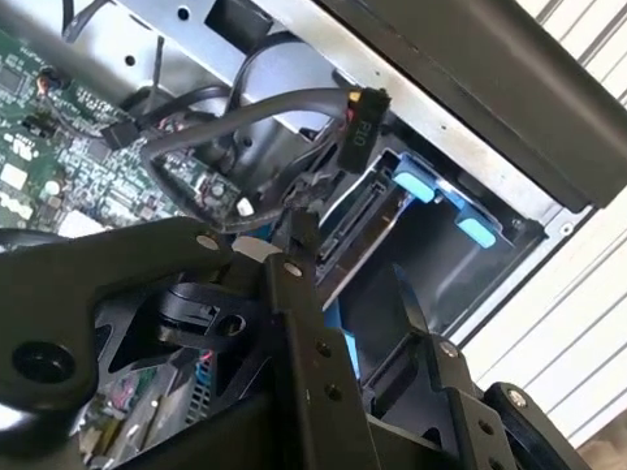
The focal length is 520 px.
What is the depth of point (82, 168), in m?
0.318
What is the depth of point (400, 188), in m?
0.199
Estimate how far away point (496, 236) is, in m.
0.197
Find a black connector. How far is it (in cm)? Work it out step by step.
Position in the image: (368, 110)
Endpoints: (345, 171), (375, 91)
Span in pixels = sqrt((375 - 345)^2 + (171 - 91)^2) = 85 px
Physical span ≈ 2.3 cm
Depth = focal length * physical span / span in pixels = 520 * 2.3 / 85 = 14.1 cm
